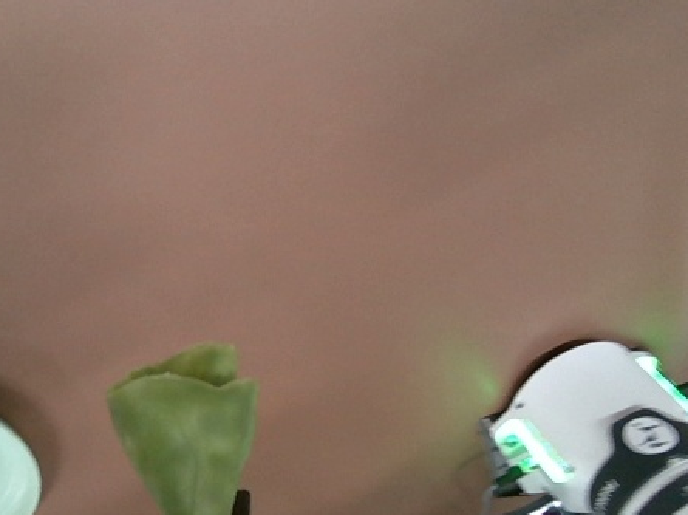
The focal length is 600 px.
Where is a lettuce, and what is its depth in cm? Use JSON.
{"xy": [189, 438], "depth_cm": 13.1}
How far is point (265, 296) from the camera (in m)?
0.476
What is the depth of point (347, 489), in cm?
64.1
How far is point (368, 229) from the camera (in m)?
0.467
